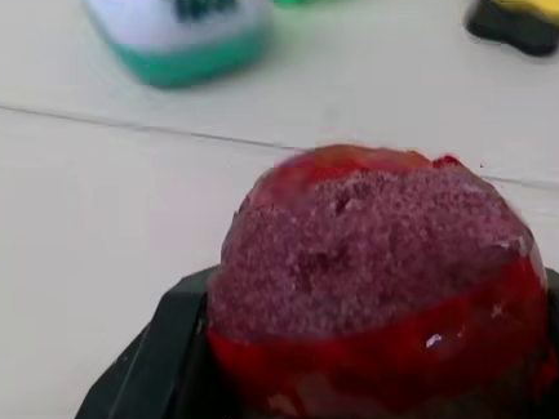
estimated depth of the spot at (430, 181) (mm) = 70
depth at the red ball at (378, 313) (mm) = 61
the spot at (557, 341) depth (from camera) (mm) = 67
